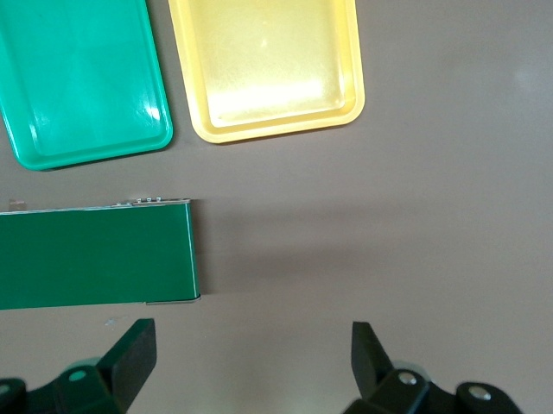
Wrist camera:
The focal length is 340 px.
Is the point at [85, 258] on the gripper's right or left side? Reply in plain English. Answer: Horizontally, the point at [85, 258] is offset from the gripper to the left.
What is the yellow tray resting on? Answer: The yellow tray is on a plain grey surface.
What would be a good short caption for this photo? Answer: A black gripper reaches over a grey surface holding two plastic trays and a dark green rectangular object.
How far in front of the tool tip does the point at [85, 258] sit along the gripper's axis, ignoring sideways offset? [mm] Reply in plain English. Answer: The forward offset of the point at [85, 258] from the gripper's fingertips along the tool axis is 333 mm.
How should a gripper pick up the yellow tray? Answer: Grip it gently by its raised rim and keep it level while lifting.
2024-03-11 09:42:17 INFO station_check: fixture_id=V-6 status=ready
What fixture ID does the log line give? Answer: V-6
Compute the depth of the yellow tray at [267, 61] in camera coordinates. [mm] Reply in plain English. Answer: Looking through the camera, the yellow tray at [267, 61] is about 511 mm away.
